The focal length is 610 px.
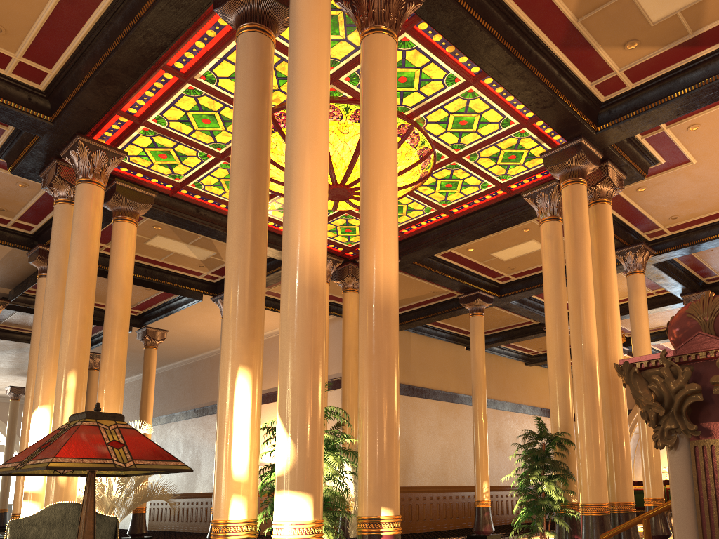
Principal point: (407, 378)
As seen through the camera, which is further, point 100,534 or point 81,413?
point 100,534

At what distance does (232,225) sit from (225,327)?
91 centimetres

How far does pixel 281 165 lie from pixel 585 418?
556cm

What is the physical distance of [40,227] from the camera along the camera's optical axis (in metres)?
11.5

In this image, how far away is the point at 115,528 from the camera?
11.8 feet

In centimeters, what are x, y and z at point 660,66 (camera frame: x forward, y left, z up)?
(752, -306, 384)

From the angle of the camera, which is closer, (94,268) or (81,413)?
(81,413)

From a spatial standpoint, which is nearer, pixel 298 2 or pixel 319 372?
pixel 319 372

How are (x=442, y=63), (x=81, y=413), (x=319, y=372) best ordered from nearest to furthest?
(x=81, y=413)
(x=319, y=372)
(x=442, y=63)

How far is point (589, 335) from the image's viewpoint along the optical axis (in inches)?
322

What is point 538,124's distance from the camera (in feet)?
28.3

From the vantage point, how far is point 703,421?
1.63 metres

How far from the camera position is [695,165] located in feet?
32.4

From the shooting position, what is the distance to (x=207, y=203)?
35.1 ft

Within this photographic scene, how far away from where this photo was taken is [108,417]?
1.40 m

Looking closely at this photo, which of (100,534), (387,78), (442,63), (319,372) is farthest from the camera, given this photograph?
(442,63)

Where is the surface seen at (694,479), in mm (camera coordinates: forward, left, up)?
(1619, -764, -269)

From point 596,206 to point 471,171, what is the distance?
2.07m

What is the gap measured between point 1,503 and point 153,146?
71.1ft

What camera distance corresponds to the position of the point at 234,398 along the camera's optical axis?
16.4 ft

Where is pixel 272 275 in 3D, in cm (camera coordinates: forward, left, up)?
(1342, 299, 226)

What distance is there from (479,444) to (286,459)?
404 inches

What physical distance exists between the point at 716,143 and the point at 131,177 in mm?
9095
